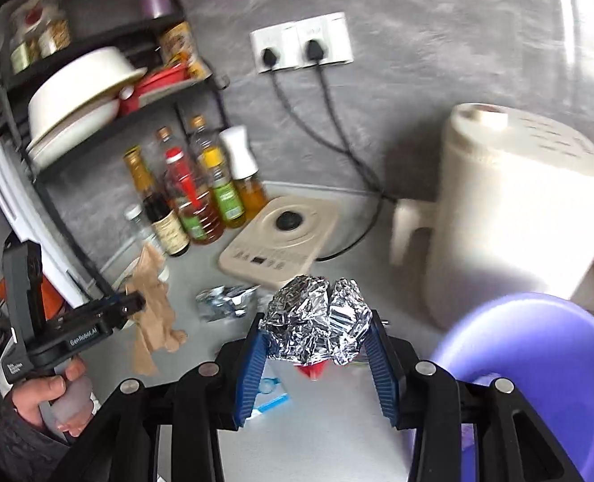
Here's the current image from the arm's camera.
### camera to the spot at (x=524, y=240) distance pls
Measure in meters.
Approx. 0.177 m

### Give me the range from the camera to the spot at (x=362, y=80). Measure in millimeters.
Approx. 371 mm

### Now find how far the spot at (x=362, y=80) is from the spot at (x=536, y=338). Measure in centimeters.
Approx. 41.5 cm

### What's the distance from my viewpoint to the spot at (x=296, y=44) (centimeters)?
Approx. 36.7 cm

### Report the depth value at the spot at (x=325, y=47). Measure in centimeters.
Approx. 35.1 cm

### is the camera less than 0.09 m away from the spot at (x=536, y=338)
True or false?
False

